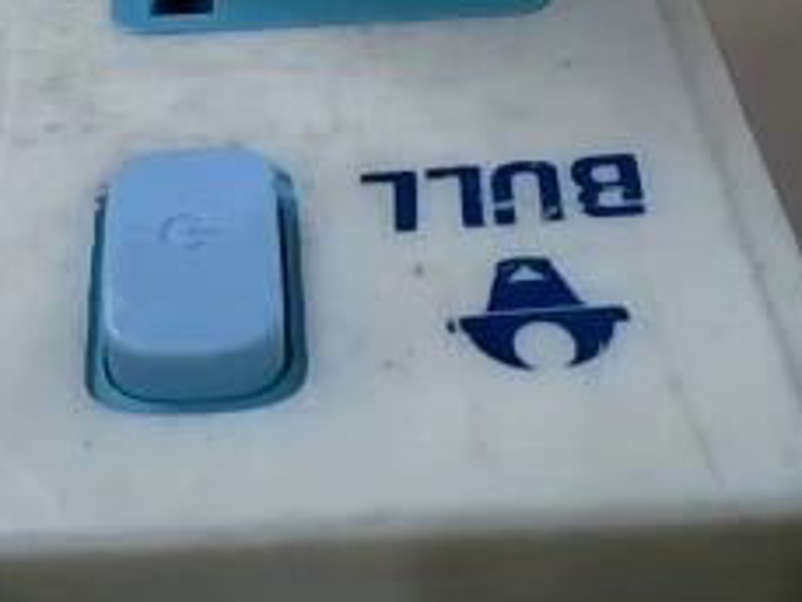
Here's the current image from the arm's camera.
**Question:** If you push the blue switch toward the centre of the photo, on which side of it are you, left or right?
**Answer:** Left.

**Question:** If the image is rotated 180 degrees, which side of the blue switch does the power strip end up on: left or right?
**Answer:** Left.

